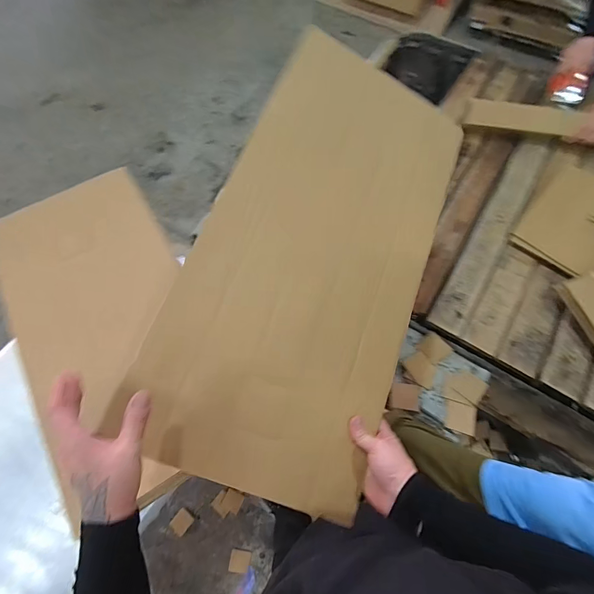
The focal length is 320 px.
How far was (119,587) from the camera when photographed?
0.306 metres

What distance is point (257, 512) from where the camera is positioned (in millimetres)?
1191

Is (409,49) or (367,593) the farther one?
(409,49)

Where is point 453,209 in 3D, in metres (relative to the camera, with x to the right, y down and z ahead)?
(0.477, -0.269, 0.983)

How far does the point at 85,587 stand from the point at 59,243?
0.640 metres

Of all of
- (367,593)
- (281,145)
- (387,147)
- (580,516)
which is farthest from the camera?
(387,147)

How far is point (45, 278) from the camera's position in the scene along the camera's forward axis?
0.653 metres

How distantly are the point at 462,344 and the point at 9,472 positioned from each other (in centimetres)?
105.9

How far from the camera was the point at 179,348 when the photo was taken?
40.8cm

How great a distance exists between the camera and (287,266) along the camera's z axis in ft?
1.576

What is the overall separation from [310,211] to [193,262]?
19.7 centimetres

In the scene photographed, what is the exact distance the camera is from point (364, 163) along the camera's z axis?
55.6 centimetres

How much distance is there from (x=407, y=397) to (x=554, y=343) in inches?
15.98

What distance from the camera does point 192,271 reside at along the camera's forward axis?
1.405 ft

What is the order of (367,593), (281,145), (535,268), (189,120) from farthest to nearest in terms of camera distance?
(189,120) → (535,268) → (281,145) → (367,593)

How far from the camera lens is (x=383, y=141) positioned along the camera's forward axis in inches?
22.59

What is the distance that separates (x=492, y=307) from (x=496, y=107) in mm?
697

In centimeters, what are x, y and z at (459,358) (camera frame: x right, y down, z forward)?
(43.8, 16.6, 86.8)

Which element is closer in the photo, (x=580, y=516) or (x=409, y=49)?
(x=580, y=516)

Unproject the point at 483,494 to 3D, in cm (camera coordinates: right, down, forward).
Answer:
(27.8, 29.5, 48.0)

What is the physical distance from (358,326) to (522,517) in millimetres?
323

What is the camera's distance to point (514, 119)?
1.075 metres
